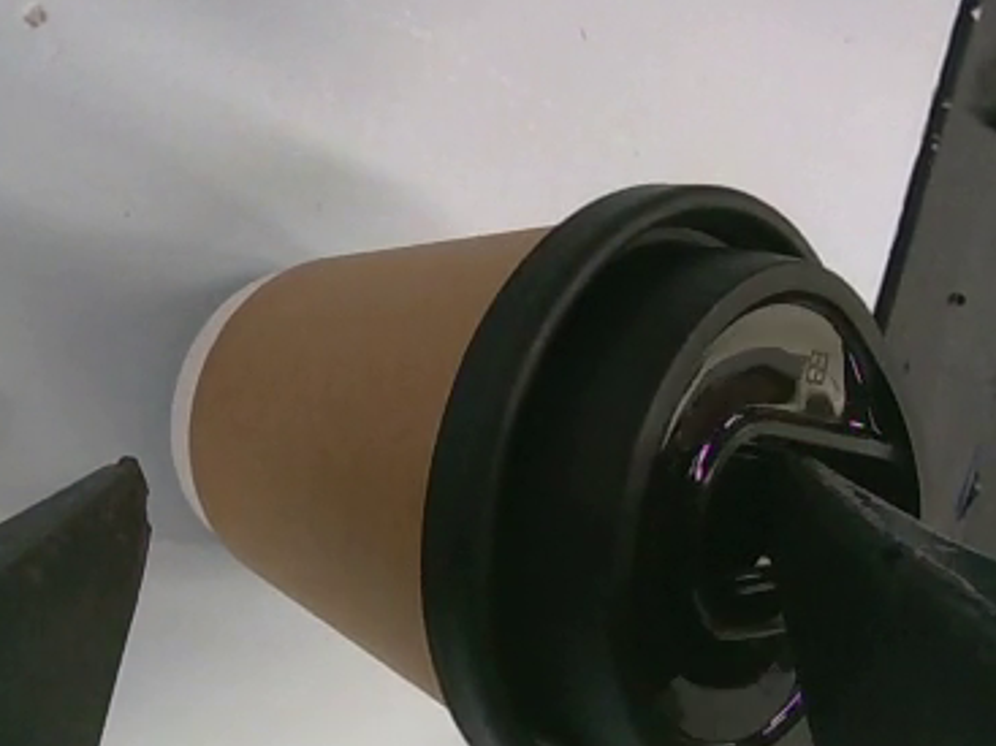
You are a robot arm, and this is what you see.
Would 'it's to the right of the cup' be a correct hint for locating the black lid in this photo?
yes

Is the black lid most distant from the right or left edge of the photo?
left

